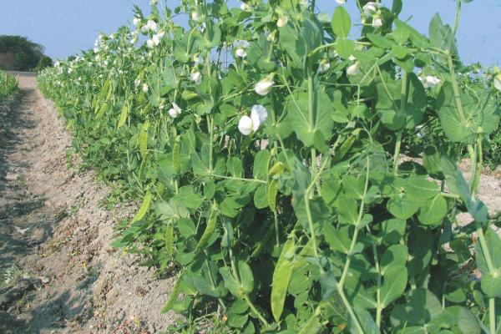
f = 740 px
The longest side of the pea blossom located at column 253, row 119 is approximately 37 mm.
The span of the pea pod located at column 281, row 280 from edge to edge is 17 mm.
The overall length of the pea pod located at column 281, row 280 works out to 88 mm.
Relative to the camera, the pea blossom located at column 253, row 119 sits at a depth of 789 mm.
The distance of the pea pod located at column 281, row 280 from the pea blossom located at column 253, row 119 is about 175 mm.
